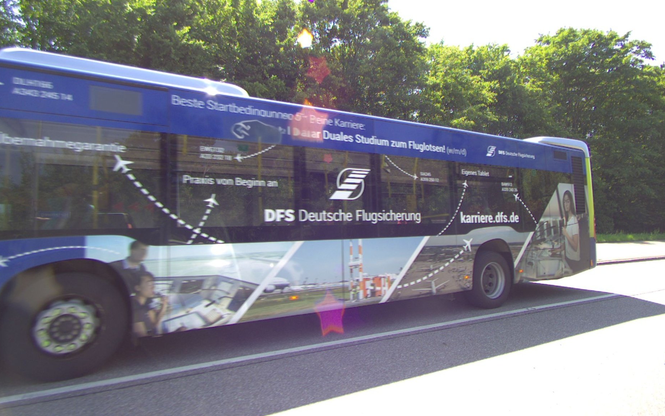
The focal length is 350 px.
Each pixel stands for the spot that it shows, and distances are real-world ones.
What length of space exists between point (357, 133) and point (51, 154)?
339 centimetres

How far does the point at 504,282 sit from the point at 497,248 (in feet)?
1.94

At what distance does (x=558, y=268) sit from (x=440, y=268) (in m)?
3.17

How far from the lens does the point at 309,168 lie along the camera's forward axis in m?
6.94

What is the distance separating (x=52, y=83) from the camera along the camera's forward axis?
10.9 ft

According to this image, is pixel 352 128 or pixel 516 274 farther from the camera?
pixel 516 274

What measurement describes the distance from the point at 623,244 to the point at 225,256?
21803 mm

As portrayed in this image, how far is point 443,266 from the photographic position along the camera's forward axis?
541cm

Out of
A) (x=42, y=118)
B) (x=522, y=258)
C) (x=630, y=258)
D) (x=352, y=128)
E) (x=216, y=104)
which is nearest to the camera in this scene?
(x=42, y=118)

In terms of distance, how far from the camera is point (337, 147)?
4754mm

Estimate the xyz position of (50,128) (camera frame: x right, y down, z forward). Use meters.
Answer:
(-2.62, -0.71, 3.30)

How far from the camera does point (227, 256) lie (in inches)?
155

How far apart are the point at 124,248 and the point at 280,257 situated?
162 cm

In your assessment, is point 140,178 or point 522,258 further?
point 522,258

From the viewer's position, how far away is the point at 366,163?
5879mm

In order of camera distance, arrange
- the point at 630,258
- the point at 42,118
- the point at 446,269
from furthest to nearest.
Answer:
the point at 630,258
the point at 446,269
the point at 42,118

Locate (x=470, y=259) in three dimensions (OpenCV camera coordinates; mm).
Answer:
(2246, 797, 5761)

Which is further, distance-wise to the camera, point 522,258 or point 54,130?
point 522,258

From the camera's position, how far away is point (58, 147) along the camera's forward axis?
332 centimetres

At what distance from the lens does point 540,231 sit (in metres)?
6.65

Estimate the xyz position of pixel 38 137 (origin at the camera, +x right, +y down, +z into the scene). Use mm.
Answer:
(-2675, -616, 3227)

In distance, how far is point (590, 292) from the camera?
6.97 meters

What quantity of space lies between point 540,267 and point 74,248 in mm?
7152
